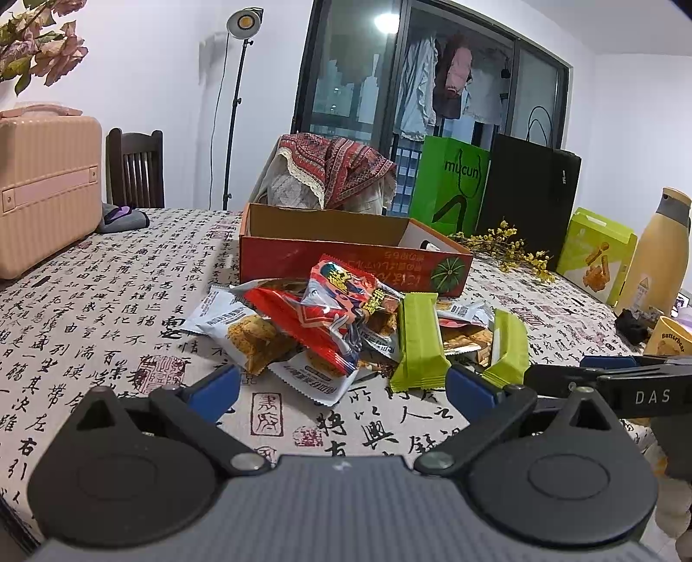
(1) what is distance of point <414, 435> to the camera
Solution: approximately 21.8 cm
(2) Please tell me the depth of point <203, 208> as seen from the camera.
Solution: approximately 182.3 cm
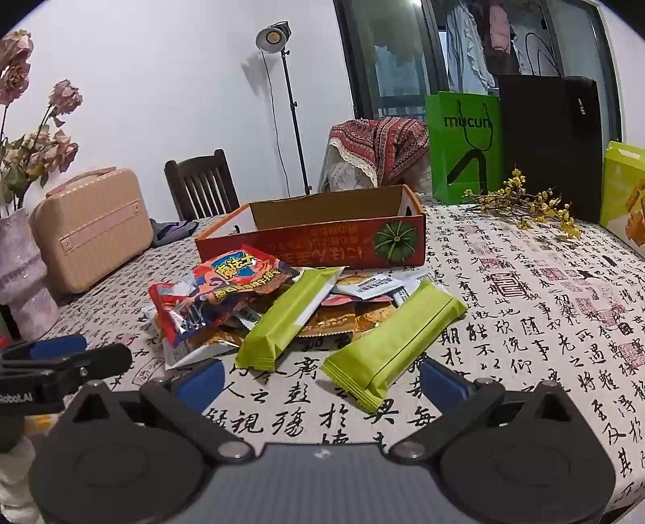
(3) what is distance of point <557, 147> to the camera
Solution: approximately 44.2 cm
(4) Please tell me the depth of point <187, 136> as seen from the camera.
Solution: approximately 107.0 cm
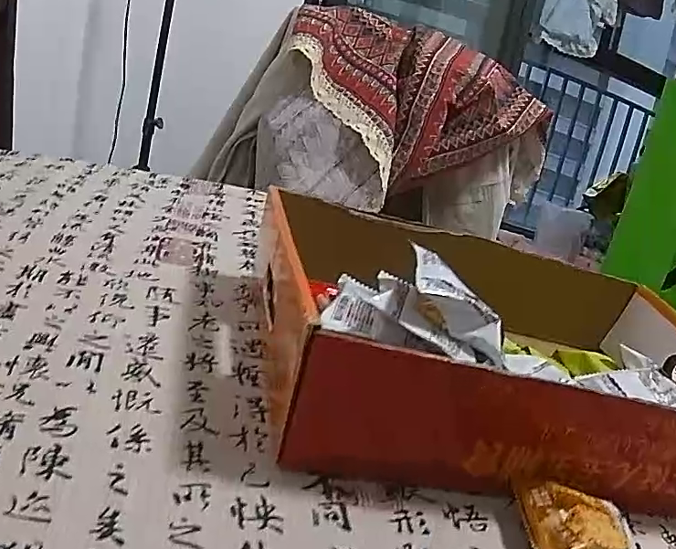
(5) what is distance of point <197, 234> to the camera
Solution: approximately 56.3 cm
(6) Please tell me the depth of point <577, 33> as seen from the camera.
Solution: approximately 253.5 cm
